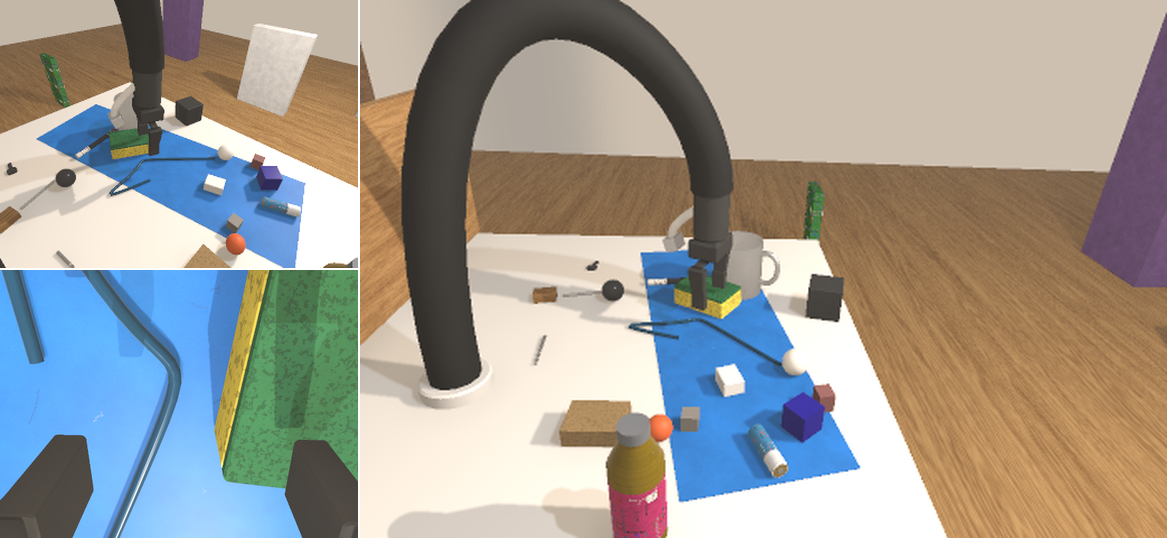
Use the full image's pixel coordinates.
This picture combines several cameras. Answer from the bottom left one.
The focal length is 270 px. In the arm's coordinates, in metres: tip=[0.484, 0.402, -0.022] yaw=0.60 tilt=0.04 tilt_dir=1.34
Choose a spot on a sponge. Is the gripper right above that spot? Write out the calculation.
Sponge: pixel (327, 340)
Going straight down, the gripper lands at: (187, 402)
Offset right in the image ~ 0.045 m
Offset up in the image ~ 0.041 m
Image right, in the arm's axes = (cos(yaw), sin(yaw)) = (cos(0.60), sin(0.60)) = (0.825, 0.565)
Image up, in the arm's axes = (-sin(yaw), cos(yaw)) = (-0.565, 0.825)
Move = offset right * image right + offset up * image up = 0.045 * (0.825, 0.565) + 0.041 * (-0.565, 0.825) = (0.014, 0.059) m
New position = tip + move = (0.484, 0.402) + (0.014, 0.059) = (0.498, 0.461) m
Distance to move = sqrt(0.014**2 + 0.059**2) = 0.061 m
Lined up (within 0.02 m)? 0.061 >= 0.02, so no
